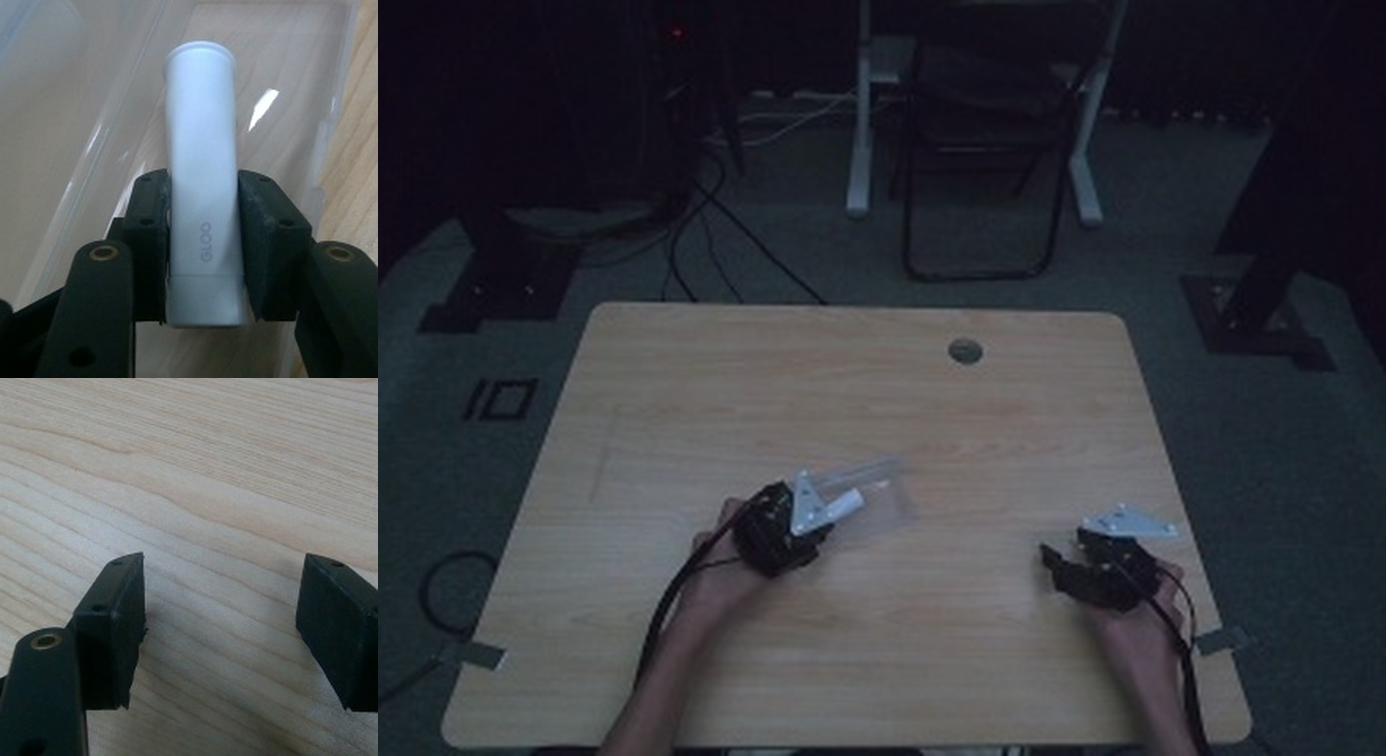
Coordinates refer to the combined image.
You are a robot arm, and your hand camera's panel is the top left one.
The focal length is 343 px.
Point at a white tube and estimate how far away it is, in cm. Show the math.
Position in the image: (199, 158)
Edges: (204, 41), (206, 325)
Apparent size = √((206 - 204)² + (325 - 41)²) = 284 px
True size ≈ 8.1 cm
Distance = focal length × true size / apparent size = 343 × 8.1 / 284 = 9.8 cm
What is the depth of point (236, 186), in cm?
9.4
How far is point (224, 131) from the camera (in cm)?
9.6
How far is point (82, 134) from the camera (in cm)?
14.8
